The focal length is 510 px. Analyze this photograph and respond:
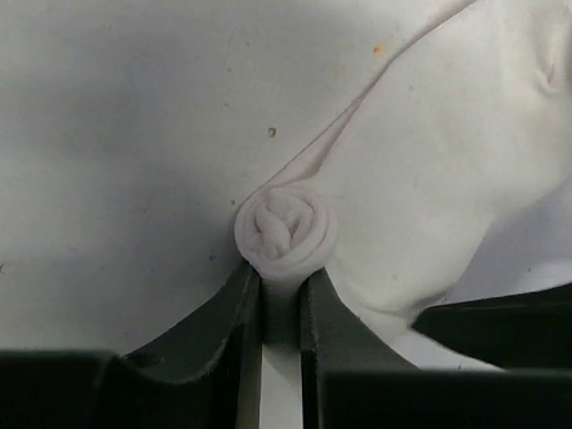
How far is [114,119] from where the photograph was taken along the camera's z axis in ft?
0.40

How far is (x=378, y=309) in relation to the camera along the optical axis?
0.19 metres

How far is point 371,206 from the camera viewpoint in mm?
169

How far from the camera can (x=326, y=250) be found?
141 millimetres

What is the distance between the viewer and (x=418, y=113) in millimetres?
166

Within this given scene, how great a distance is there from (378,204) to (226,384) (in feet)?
0.35

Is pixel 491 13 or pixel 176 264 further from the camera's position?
pixel 491 13

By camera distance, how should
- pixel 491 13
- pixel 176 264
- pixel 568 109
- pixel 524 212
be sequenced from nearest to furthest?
pixel 176 264
pixel 491 13
pixel 568 109
pixel 524 212

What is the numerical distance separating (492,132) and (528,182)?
0.04 meters

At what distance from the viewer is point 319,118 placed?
6.00 inches

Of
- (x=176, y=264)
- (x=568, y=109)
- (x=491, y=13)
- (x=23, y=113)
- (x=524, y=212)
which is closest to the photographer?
(x=23, y=113)

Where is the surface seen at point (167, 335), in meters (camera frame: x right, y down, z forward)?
(-0.021, 0.021, 0.090)

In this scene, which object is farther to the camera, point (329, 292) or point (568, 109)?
point (568, 109)

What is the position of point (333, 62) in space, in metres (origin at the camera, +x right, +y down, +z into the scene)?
(0.014, -0.045, 0.148)

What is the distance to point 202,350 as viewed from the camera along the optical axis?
8.1 cm

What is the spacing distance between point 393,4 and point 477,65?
1.58 inches

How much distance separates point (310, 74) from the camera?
5.73 inches

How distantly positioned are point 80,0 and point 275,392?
0.454 ft

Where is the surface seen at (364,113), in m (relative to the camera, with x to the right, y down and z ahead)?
(0.025, -0.032, 0.157)

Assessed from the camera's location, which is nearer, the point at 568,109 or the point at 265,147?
the point at 265,147

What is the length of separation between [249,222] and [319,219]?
0.065 ft

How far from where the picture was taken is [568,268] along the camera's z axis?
0.28m

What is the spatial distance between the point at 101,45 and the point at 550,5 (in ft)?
0.52
